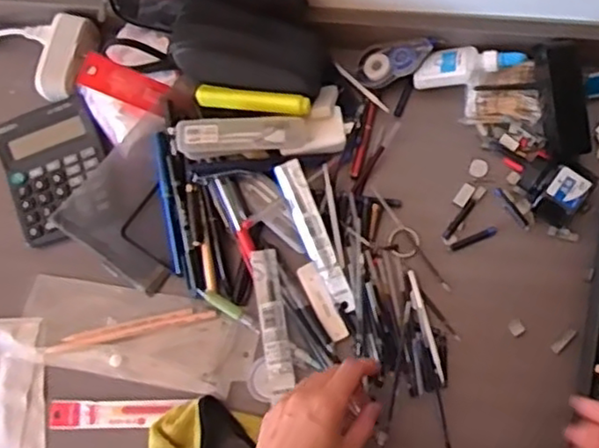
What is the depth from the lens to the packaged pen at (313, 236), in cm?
63.3
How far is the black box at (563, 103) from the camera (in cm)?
63.5
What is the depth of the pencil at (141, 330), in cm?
63.0
